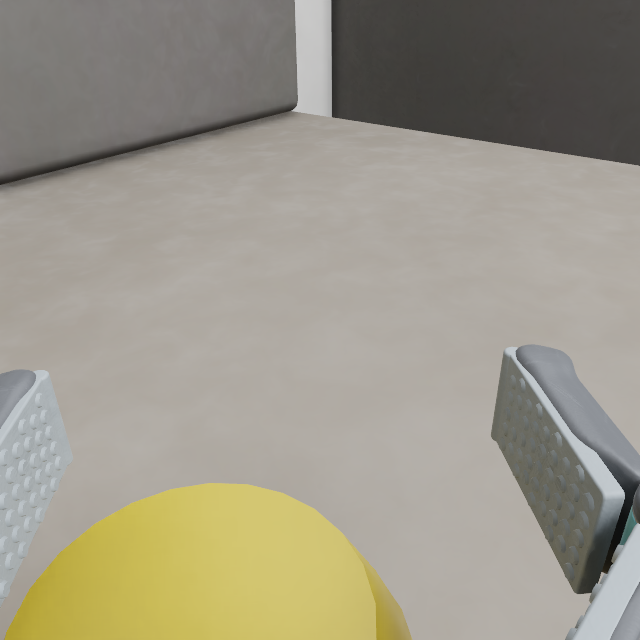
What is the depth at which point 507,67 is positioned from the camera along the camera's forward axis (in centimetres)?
113.6

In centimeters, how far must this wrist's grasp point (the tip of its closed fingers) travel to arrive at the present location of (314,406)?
22.9

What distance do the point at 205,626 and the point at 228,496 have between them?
32 mm

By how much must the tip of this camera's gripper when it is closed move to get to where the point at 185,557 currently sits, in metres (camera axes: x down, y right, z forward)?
(0.032, -0.020, -0.008)

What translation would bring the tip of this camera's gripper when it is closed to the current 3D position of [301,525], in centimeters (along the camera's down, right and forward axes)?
(2.8, 0.4, -0.1)

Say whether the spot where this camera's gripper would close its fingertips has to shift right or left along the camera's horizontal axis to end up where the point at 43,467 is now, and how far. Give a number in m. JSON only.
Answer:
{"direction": "left", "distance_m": 0.048}

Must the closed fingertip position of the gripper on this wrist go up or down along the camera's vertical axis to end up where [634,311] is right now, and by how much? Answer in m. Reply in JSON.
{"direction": "up", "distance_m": 0.025}

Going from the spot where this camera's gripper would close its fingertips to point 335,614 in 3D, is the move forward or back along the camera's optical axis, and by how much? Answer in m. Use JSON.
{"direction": "back", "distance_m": 0.019}

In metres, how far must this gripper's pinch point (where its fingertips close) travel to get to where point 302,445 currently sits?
0.203

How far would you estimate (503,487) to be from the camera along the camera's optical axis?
30.3 centimetres

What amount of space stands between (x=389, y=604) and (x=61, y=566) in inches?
2.73

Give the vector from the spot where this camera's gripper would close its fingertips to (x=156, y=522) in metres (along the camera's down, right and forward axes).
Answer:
(0.027, -0.028, 0.000)

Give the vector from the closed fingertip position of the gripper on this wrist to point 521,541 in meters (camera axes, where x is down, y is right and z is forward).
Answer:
(0.083, 0.100, 0.140)

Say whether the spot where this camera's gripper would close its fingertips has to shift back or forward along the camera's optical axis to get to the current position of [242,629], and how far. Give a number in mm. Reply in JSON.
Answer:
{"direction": "back", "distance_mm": 22}

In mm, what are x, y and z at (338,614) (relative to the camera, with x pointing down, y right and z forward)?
(56, 4, 115)

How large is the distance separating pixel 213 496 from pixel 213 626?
0.108ft

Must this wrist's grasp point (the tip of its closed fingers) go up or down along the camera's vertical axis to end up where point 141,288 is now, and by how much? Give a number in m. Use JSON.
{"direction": "up", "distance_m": 0.044}

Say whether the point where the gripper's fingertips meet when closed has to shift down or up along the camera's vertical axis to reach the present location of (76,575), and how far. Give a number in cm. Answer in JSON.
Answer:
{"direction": "down", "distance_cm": 3.4}

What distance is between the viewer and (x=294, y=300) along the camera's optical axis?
18.77 inches

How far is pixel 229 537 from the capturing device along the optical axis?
0.431ft
